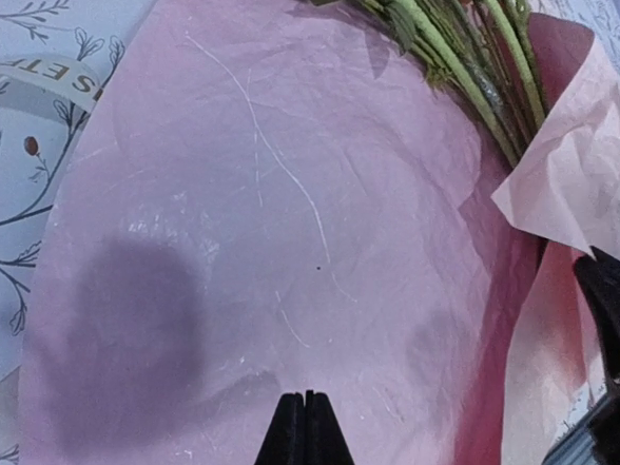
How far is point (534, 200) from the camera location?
147 mm

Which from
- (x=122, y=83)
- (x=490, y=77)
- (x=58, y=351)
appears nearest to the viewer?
(x=58, y=351)

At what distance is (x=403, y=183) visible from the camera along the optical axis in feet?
0.538

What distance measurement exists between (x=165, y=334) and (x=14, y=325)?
6.2 cm

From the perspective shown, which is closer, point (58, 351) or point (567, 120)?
point (58, 351)

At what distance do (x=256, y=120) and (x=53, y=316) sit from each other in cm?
10.6

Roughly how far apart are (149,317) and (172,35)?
111mm

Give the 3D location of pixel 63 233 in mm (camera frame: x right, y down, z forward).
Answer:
(-83, 1, 102)

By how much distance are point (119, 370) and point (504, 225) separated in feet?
0.699

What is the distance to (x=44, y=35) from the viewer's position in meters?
0.105

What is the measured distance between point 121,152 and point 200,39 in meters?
0.058

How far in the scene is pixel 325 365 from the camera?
0.452 ft

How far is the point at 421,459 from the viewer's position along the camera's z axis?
0.527 ft

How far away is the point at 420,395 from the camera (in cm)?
15.9

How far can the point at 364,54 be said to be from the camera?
0.534ft

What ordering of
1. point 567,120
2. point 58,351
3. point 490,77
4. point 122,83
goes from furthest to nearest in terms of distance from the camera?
point 490,77, point 567,120, point 122,83, point 58,351

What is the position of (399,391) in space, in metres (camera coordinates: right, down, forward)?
(0.042, 0.074, 0.153)

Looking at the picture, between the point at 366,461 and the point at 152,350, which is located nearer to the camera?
the point at 152,350

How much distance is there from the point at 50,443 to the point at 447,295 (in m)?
0.187

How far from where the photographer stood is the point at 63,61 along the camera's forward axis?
0.109 meters

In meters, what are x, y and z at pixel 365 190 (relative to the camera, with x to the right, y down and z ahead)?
(0.024, -0.018, 0.155)

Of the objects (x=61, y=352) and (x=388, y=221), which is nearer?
(x=61, y=352)

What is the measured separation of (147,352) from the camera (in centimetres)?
11.1
